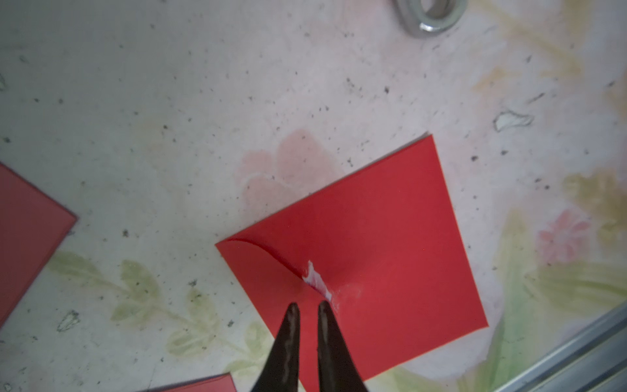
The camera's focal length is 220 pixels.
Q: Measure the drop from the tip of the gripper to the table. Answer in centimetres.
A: 2 centimeters.
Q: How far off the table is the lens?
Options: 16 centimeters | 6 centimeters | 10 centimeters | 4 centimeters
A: 10 centimeters
